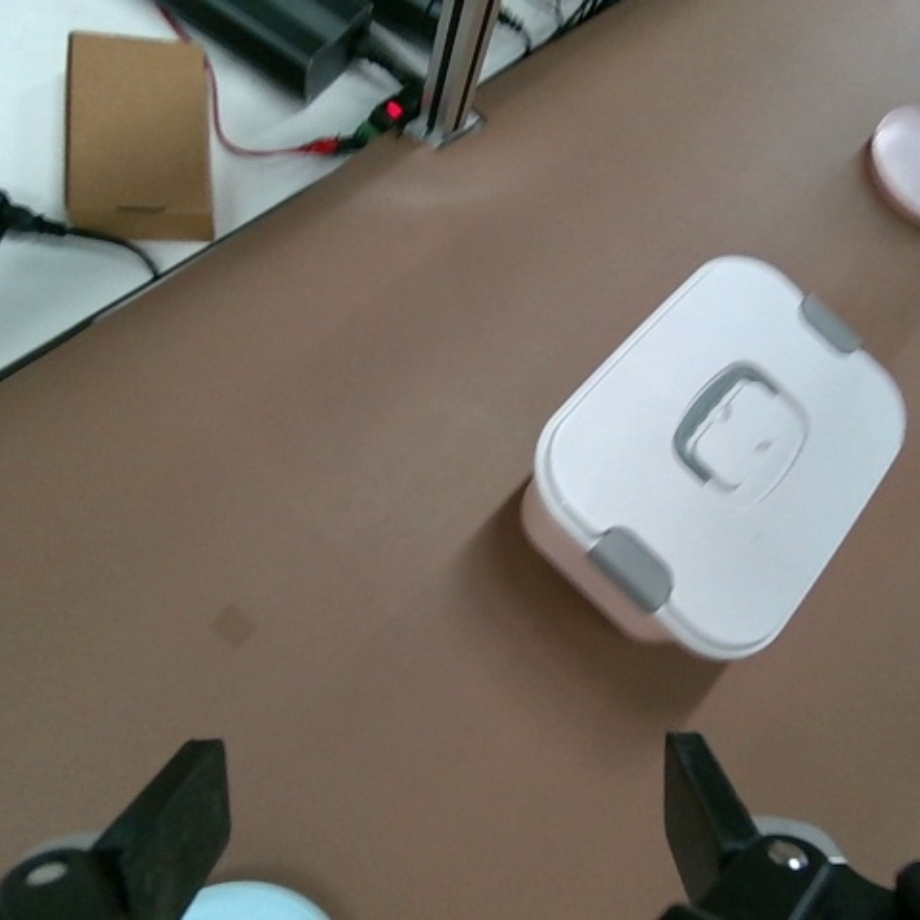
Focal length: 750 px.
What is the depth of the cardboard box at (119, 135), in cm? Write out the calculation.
Physical span ~ 11.9 cm
Edge pixels: (68, 135), (207, 135)
Span in the image = 207 - 68 = 139 px
Depth = focal length * physical span / span in the image = 750 * 11.9 / 139 = 64.2 cm
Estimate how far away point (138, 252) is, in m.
0.688
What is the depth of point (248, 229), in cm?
73.3
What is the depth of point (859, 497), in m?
0.628
